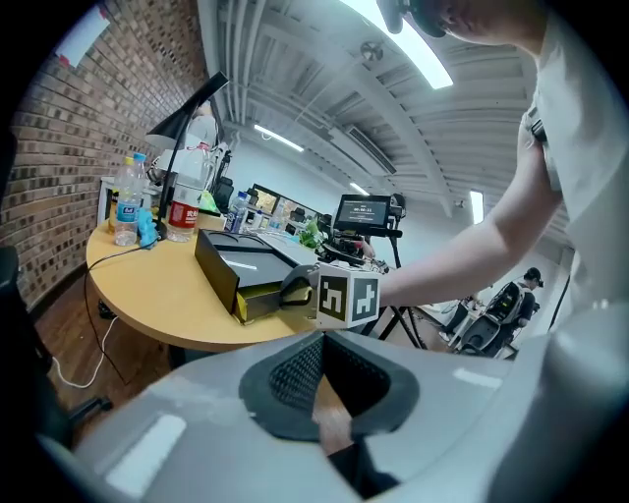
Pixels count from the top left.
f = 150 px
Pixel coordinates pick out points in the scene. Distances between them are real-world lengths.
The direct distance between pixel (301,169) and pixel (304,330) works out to 4.57 meters.
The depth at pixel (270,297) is 0.27 meters.
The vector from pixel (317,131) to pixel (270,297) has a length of 3.20 meters.
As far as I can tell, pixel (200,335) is 0.17 meters from the camera.
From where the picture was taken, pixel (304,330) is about 0.28 meters away.
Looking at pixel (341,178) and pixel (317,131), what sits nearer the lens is pixel (317,131).
